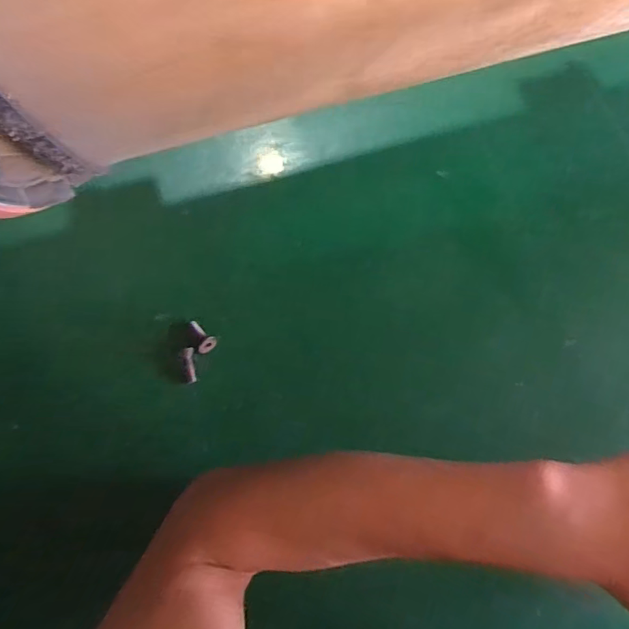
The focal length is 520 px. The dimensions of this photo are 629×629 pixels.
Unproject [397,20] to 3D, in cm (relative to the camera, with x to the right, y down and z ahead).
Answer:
(3.0, -10.6, 18.8)

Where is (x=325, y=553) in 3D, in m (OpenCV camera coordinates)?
(0.006, 0.144, 0.312)

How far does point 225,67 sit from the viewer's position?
0.639 ft

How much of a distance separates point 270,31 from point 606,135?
1.625 feet

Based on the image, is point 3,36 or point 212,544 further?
point 212,544

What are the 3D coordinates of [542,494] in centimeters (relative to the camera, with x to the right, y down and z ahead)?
(11.5, 9.0, 26.1)

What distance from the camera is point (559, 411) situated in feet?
1.425

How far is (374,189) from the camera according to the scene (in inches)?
21.22

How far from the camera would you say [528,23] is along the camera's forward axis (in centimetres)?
21.7

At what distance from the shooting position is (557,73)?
1.810 feet

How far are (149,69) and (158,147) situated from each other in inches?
2.39

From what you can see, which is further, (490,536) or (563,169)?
(563,169)

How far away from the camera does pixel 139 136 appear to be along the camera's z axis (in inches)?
8.90

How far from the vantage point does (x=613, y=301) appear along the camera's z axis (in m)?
0.467

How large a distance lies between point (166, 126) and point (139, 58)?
0.051 meters

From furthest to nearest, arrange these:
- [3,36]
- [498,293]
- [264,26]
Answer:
[498,293], [264,26], [3,36]

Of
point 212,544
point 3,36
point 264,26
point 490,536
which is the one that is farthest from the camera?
point 212,544

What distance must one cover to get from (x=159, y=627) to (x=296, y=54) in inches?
11.68

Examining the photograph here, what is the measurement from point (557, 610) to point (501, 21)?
385 millimetres

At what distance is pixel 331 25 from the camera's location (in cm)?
18.4

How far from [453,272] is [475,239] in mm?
41

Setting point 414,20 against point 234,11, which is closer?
point 234,11

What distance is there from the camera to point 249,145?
0.564 metres
